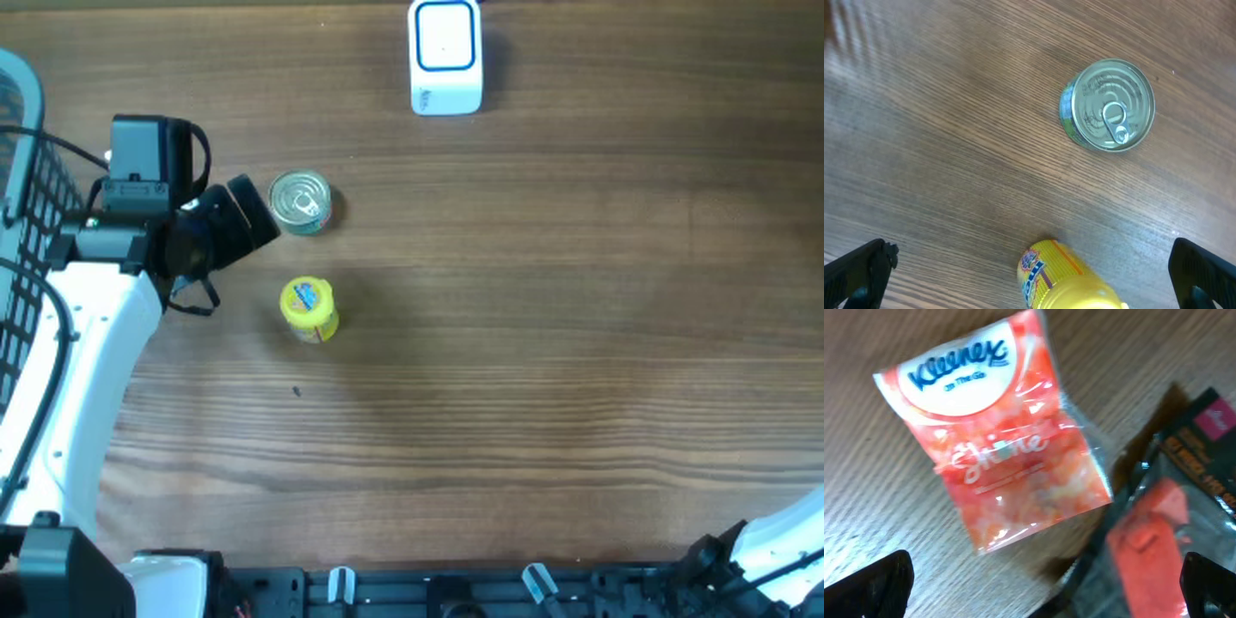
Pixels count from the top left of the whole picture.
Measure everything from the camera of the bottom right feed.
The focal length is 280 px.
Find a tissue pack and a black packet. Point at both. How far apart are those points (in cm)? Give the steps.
Tissue pack: pixel (997, 429), depth ≈ 8.8 cm
Black packet: pixel (1221, 472), depth ≈ 11.9 cm
Gap across the image ≈ 9.2 cm
Depth gap = 11.9 - 8.8 = 3.1 cm
Straight-line distance = √(gap across the image² + depth gap²) = √(9.2² + 3.1²) = 9.7 cm
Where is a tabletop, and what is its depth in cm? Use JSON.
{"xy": [852, 506], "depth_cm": 12.1}
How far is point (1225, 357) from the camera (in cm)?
11.9
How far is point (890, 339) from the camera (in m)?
0.11
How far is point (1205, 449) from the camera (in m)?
0.12
